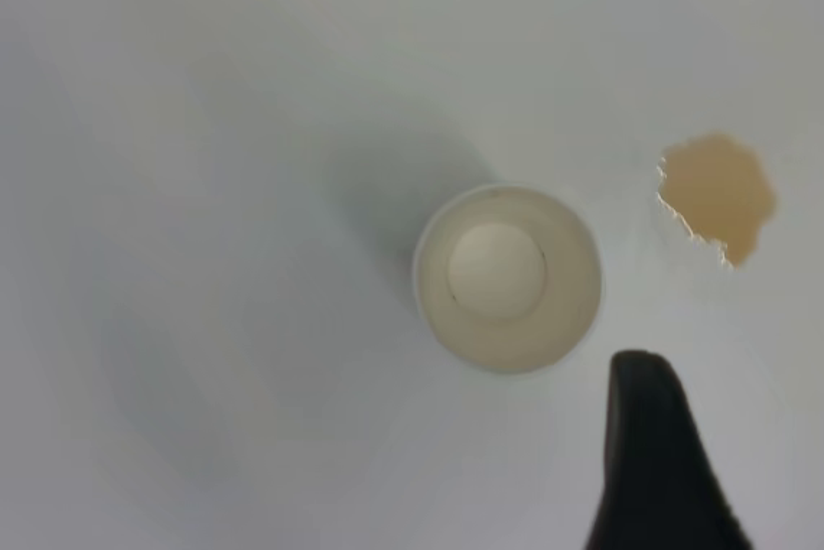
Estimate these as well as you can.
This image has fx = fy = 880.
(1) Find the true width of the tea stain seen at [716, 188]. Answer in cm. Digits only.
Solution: 7.0
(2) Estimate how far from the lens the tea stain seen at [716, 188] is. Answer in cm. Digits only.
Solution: 51.6
